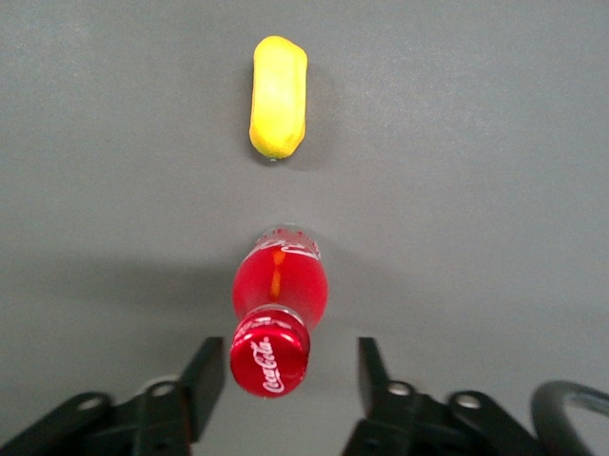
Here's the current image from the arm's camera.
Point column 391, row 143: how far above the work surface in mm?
Its height is 0 mm.

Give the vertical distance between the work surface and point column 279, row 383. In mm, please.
It's 184 mm up.

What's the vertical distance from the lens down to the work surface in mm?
The camera is at 297 mm.

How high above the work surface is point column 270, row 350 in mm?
Its height is 185 mm.

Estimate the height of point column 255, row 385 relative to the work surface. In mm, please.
It's 185 mm up.

